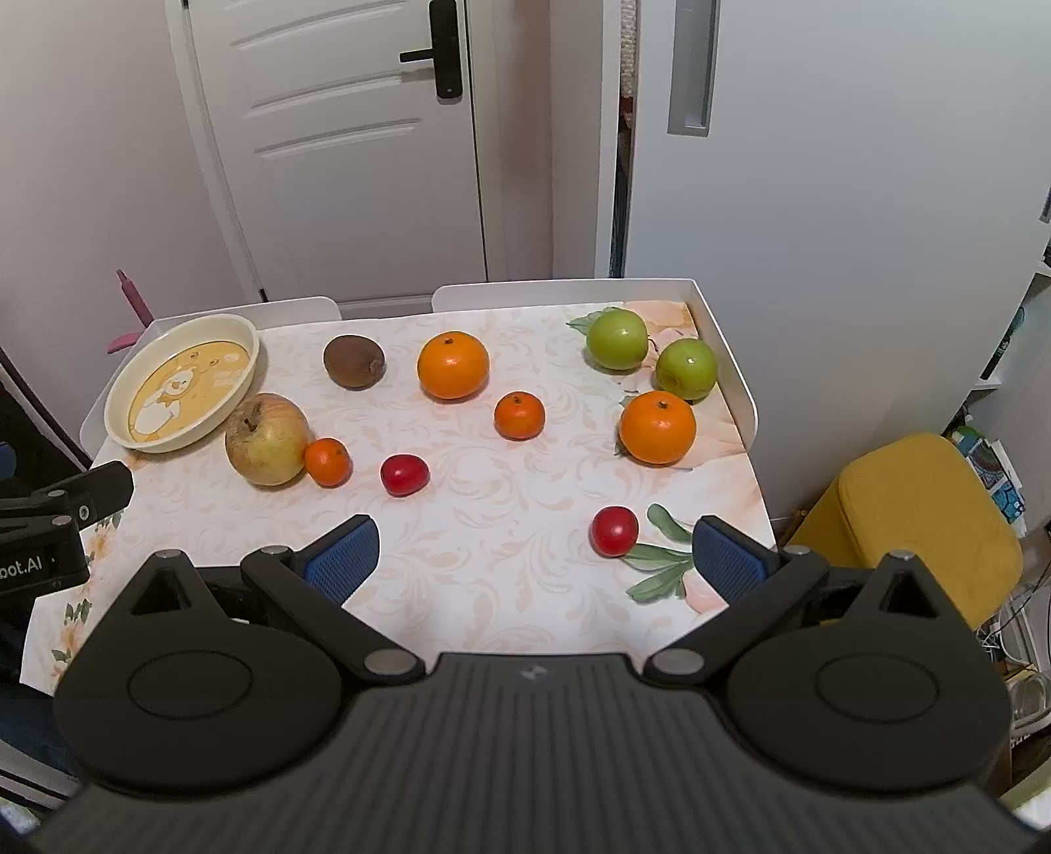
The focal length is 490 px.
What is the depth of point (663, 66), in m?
0.386
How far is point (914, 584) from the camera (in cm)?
6.4
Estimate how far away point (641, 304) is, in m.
0.499
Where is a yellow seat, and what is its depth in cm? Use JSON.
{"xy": [914, 493], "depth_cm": 69.0}
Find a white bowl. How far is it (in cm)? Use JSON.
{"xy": [213, 327], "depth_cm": 47.9}
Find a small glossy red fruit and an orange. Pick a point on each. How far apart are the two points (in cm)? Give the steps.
Small glossy red fruit: pixel (615, 526), depth ≈ 30.0 cm
Orange: pixel (658, 425), depth ≈ 34.3 cm
Gap across the image ≈ 7.3 cm
Depth gap = 34.3 - 30.0 = 4.3 cm
Straight-line distance = √(gap across the image² + depth gap²) = √(7.3² + 4.3²) = 8.5 cm
